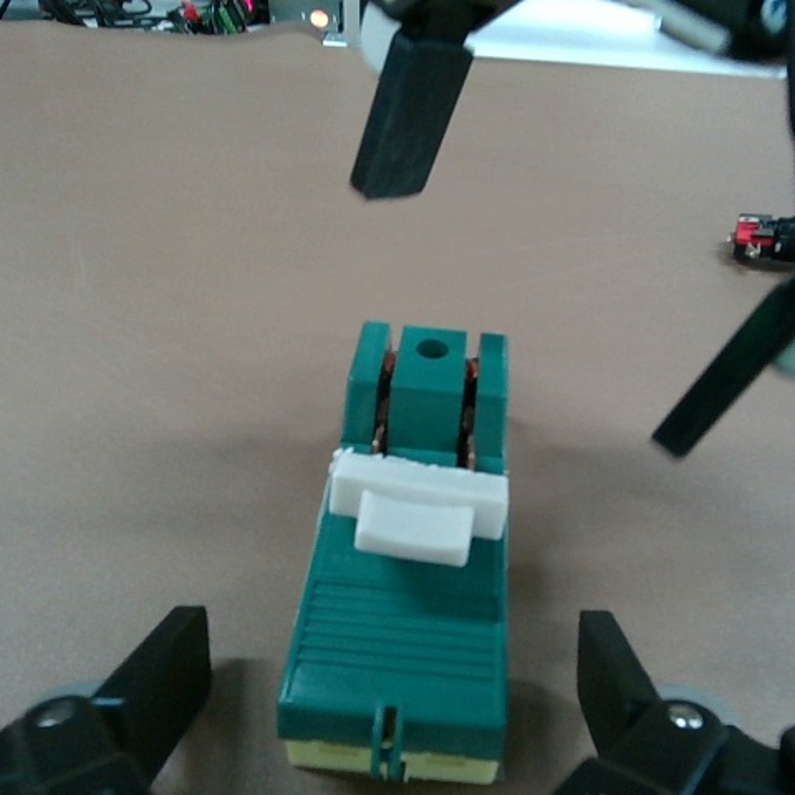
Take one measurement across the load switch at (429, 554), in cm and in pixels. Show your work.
True size ~ 4.3 cm
Edge pixels: (314, 545), (508, 561)
Size in the image = sqrt((508 - 314)**2 + (561 - 545)**2) = 195 px
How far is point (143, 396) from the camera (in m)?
0.221
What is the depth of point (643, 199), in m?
0.377
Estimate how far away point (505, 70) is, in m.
0.581
